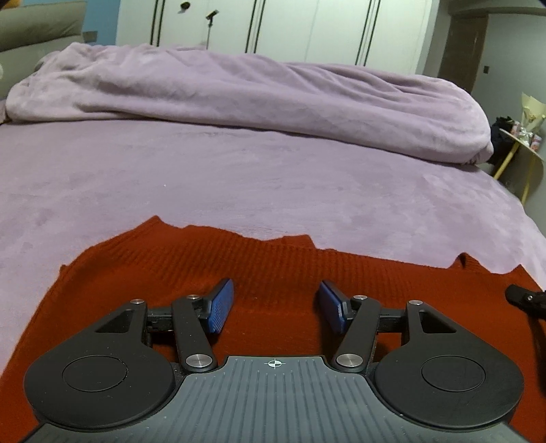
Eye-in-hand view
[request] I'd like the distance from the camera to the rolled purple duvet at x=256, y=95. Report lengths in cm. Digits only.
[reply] 42
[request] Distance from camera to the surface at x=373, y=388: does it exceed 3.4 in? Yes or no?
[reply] no
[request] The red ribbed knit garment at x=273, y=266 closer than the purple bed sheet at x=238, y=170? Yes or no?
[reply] yes
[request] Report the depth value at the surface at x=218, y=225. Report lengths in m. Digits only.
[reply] 0.22
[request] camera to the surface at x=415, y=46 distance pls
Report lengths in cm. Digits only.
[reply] 130
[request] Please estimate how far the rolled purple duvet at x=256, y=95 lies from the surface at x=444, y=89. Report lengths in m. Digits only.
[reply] 0.57
